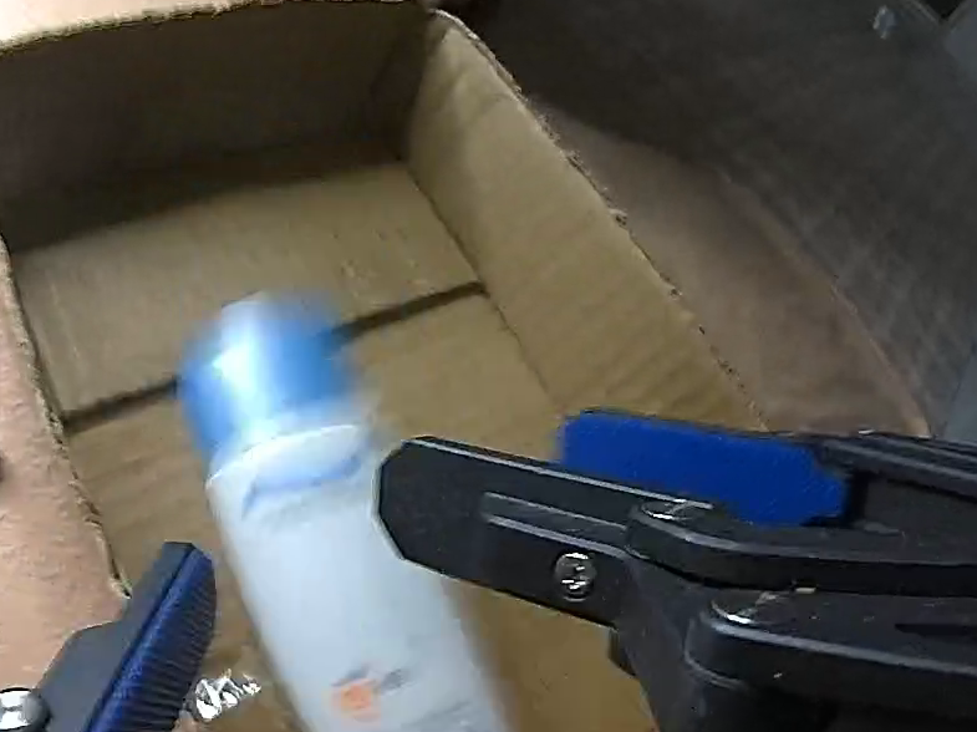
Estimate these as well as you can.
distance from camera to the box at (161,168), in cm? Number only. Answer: 24.4
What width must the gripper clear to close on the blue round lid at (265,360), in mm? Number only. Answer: 44
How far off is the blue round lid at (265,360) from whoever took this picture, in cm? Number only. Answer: 18.4
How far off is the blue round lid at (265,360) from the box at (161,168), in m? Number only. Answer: 0.102
